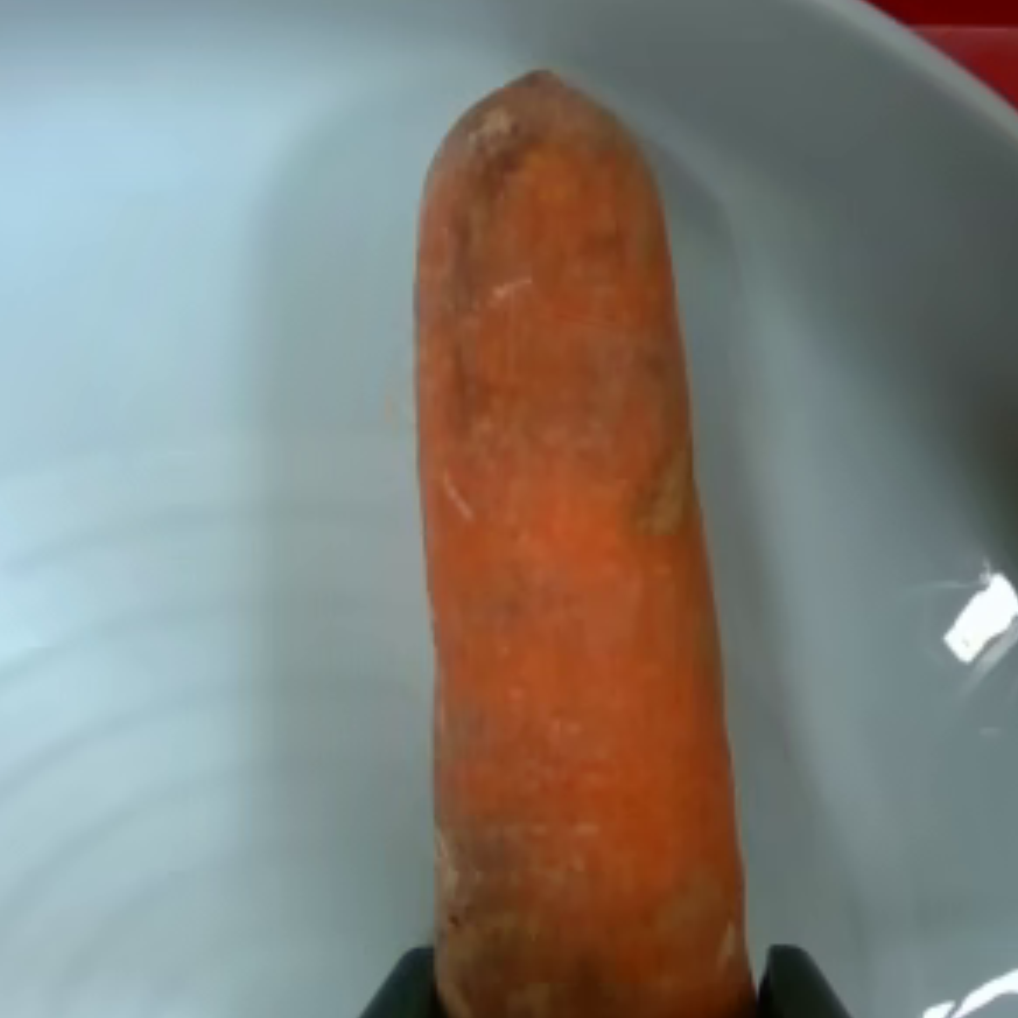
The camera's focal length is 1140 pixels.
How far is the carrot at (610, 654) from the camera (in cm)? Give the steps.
True size: about 2.0 cm
Edges: (439, 660), (719, 651)
Size in the image = sqrt((719 - 439)^2 + (660 - 651)^2) = 280 px
Depth = focal length * true size / size in the image = 1140 * 2.0 / 280 = 8.1 cm
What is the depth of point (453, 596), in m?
0.08
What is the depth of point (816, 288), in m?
0.09
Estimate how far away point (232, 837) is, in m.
0.09
